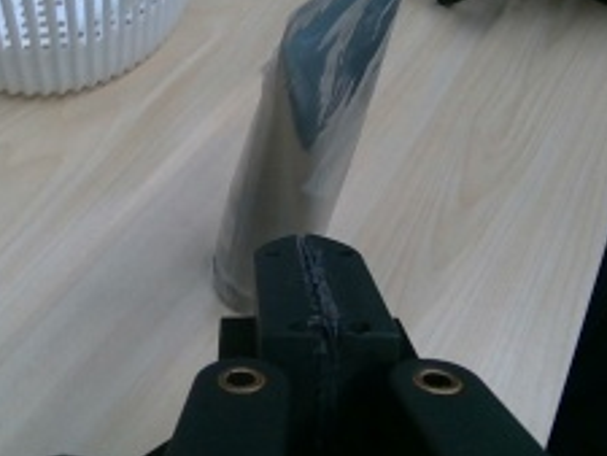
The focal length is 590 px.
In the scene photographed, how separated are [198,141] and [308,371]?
0.694 ft

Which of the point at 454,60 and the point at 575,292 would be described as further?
the point at 454,60

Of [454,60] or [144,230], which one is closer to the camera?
[144,230]

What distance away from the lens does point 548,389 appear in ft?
0.814

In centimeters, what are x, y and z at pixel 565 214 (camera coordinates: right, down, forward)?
(13.0, -0.6, 30.6)

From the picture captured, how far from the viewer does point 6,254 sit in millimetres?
223

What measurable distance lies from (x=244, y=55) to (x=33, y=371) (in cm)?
19.6

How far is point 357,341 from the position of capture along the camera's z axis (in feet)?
0.269

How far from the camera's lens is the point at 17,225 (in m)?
0.231

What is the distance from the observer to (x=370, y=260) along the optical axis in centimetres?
26.3

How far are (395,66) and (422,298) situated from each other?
147mm

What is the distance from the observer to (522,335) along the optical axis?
260mm

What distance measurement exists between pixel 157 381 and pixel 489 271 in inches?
6.17

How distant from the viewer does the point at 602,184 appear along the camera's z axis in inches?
12.78

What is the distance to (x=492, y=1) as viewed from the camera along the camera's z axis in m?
0.397

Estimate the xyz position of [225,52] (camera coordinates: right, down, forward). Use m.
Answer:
(-0.043, -0.094, 0.316)

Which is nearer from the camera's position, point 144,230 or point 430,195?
point 144,230

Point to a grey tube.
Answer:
[303, 152]
